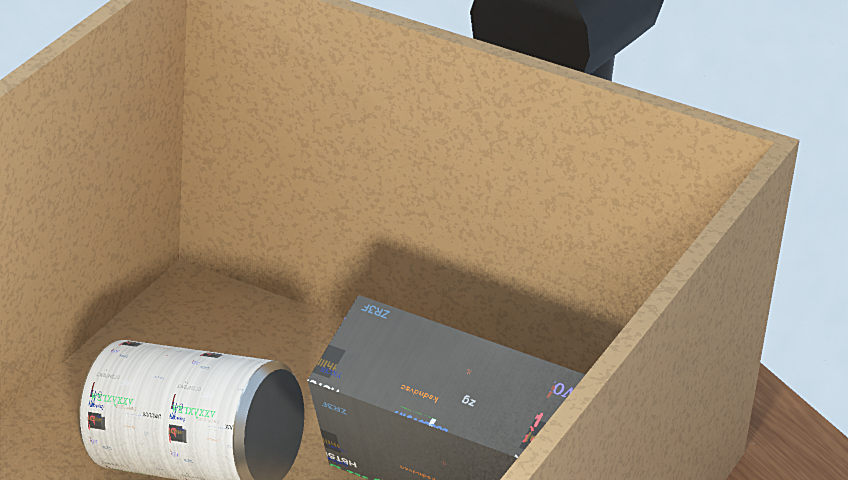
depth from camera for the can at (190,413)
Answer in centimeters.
148 cm
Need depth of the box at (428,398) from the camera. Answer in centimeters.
148 cm
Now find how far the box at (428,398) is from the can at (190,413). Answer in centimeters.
13 cm
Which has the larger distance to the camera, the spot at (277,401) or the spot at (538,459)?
The spot at (277,401)
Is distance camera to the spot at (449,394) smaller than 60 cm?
No
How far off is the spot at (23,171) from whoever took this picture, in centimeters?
152 cm
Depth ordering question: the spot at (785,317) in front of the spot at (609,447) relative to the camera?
No
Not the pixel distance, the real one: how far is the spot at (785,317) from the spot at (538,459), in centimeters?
218 cm
